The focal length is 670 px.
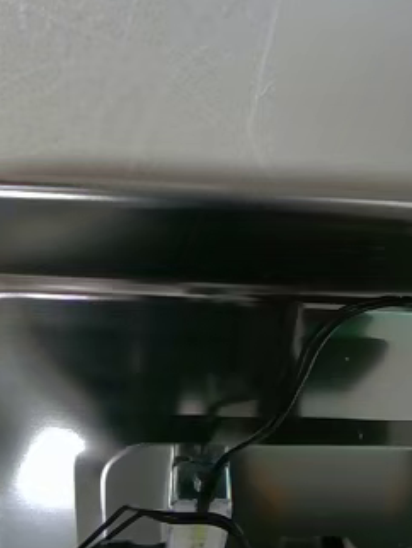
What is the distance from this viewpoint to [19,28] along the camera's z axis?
0.319ft

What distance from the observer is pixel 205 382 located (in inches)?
4.76

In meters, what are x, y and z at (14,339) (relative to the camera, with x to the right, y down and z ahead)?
(-0.033, 0.011, 0.117)

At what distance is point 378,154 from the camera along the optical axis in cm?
10.5

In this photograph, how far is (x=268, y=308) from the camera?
0.377 ft

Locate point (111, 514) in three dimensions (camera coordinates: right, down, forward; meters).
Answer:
(-0.018, 0.047, 0.133)

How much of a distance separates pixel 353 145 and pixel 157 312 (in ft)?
0.140

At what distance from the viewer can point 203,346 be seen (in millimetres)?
118

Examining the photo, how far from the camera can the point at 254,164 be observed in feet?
0.347

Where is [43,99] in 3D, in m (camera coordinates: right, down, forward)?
(-0.025, -0.027, 0.102)

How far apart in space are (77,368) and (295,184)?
0.050 metres

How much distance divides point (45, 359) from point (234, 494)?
45 mm

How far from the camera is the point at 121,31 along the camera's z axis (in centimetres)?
9.7

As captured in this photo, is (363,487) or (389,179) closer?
(389,179)

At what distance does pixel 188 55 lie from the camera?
0.099 metres

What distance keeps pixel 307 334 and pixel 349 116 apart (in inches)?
1.50

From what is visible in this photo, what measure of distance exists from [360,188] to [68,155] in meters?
0.047

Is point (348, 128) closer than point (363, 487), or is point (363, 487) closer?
point (348, 128)

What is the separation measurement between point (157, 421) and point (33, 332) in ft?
0.091

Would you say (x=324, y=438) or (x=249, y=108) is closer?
(x=249, y=108)

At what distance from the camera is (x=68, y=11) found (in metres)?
0.096
